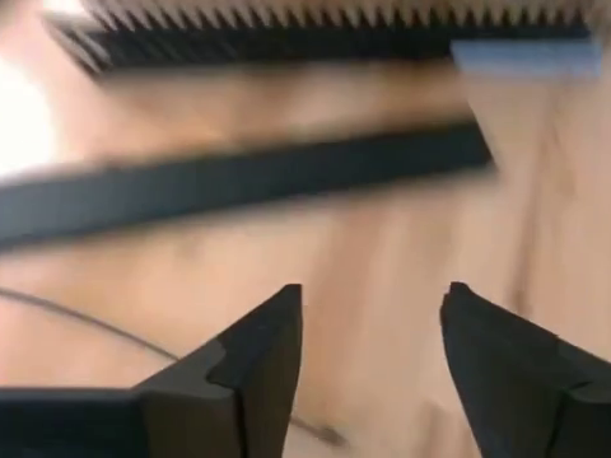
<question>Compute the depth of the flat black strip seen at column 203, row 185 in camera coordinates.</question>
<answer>273 millimetres</answer>
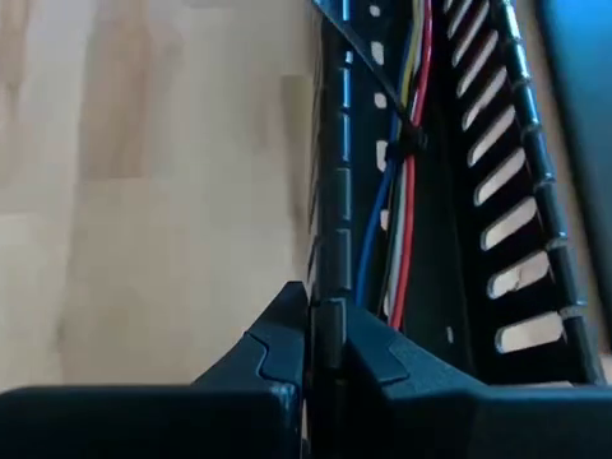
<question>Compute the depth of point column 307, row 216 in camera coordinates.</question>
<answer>176 millimetres</answer>
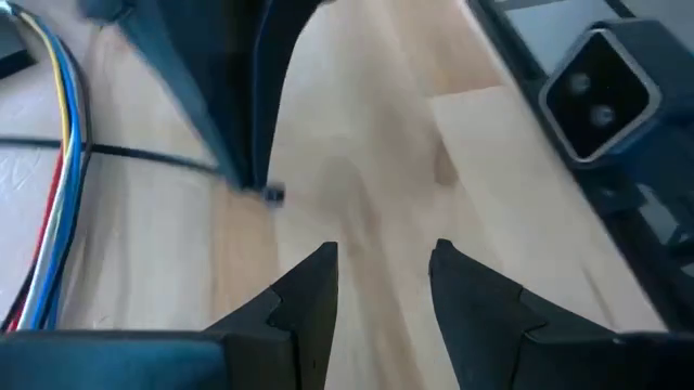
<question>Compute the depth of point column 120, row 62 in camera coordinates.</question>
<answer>202 millimetres</answer>
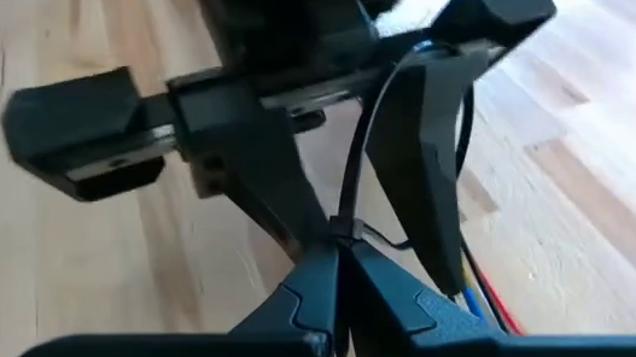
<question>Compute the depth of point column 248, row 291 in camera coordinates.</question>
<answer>168 millimetres</answer>
